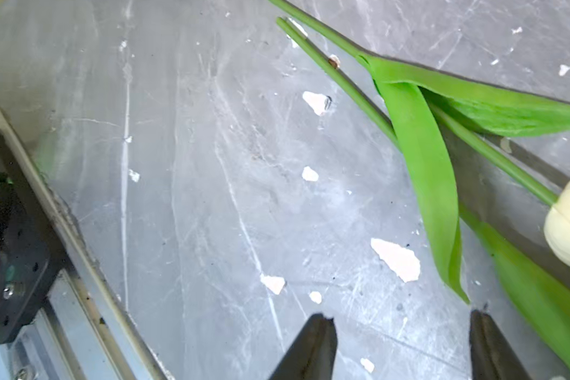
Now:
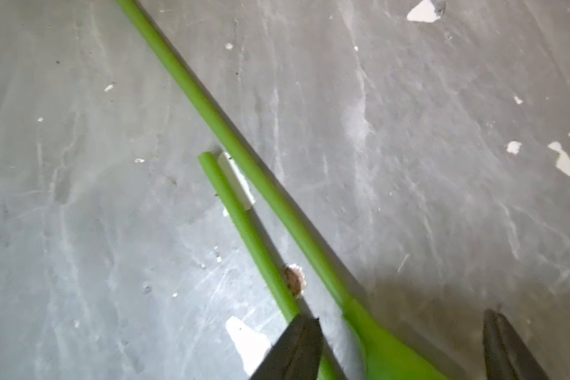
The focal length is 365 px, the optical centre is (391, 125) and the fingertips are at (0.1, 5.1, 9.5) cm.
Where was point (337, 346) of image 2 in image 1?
[360, 82]
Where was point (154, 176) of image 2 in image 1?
[256, 44]
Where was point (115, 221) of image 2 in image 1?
[241, 73]
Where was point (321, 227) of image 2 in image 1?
[343, 31]
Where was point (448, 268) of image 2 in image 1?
[412, 22]
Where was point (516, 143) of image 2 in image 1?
out of view
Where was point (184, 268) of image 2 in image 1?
[278, 80]
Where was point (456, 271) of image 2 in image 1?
[416, 22]
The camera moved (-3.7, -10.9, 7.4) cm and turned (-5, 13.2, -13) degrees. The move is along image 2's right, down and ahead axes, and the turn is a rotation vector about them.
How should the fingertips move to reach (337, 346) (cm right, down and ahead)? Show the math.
Match in image 1: (360, 82)
Lens distortion: small
Without the rotation = (360, 82) rotated by (5, -13.2, 13) degrees = (287, 31)
Disparity in y = 31 - 346 = -315 px
Pixels from centre = 31 - 125 = -94 px
Depth = (focal length * move down - pixels from centre * move ahead) / disparity = (365 * (-10.9) - (-94) * 7.4) / (-315) = (-3978.5 - (-695.6)) / (-315) = -3282.9 / (-315) = 10.4 cm
Right of the camera ~ -1.5 cm
Down from the camera ~ 5.9 cm
From the fingertips = (right, down, depth) - fingertips = (-1.5, 5.9, 10.4) - (0.1, 5.1, 9.5) = (-1.6, 0.8, 0.9) cm
Is that point where the fingertips would close? maybe
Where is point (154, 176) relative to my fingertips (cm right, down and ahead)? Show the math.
Match in image 1: (256, 44)
Lens distortion: small
Without the rotation = (256, 44) rotated by (5, -13.2, 13) degrees = (175, -45)
Disparity in y = -45 - 176 = -221 px
Pixels from centre = -45 - 125 = -170 px
Depth = (focal length * move down - pixels from centre * move ahead) / disparity = (365 * (-10.9) - (-170) * 7.4) / (-221) = (-3978.5 - (-1258)) / (-221) = -2720.5 / (-221) = 12.3 cm
Right of the camera = (x - centre x) * depth / focal length = (154 - 391) * 12.3 / 365 = -8.0 cm
Down from the camera = (y - centre y) * depth / focal length = (176 - 125) * 12.3 / 365 = 1.7 cm
From the fingertips = (right, down, depth) - fingertips = (-8.0, 1.7, 12.3) - (0.1, 5.1, 9.5) = (-8.1, -3.4, 2.8) cm
Is that point where the fingertips would close? no
